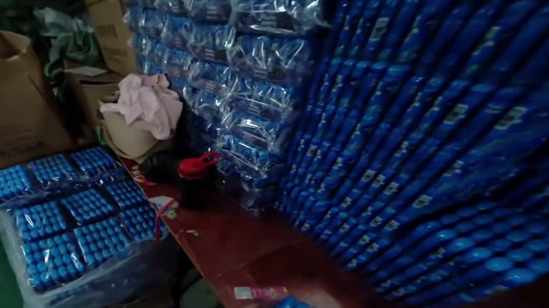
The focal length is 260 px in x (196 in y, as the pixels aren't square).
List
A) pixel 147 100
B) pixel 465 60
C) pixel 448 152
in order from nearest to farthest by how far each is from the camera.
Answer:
pixel 465 60 → pixel 448 152 → pixel 147 100

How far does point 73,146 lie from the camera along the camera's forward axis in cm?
83.5

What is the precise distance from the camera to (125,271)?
56.1cm

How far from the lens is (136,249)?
1.825 ft

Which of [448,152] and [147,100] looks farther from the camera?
[147,100]

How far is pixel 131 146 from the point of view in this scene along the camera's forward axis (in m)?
0.651

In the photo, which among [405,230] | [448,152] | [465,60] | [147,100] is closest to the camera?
[465,60]

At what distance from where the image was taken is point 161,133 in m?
0.558

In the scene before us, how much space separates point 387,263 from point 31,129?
1056mm

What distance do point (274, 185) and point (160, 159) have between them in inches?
11.24

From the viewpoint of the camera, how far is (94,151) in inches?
31.52

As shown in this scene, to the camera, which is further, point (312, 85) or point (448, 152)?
point (312, 85)

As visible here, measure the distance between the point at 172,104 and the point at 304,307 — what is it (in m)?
0.567

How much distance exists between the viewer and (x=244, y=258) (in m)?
0.487

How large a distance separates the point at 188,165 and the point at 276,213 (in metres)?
0.263

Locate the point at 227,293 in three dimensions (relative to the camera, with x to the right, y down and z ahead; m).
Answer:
(-0.072, 0.324, 0.410)

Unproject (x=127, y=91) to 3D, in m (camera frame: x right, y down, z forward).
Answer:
(-0.339, -0.202, 0.579)

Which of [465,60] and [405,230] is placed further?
[405,230]

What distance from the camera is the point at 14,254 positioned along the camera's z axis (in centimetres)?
45.9

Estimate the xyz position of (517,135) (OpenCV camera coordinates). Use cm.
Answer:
(23.0, -1.6, 36.2)

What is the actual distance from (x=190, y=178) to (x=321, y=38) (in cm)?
34.7

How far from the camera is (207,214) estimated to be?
1.882ft

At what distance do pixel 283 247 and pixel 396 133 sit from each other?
1.130ft
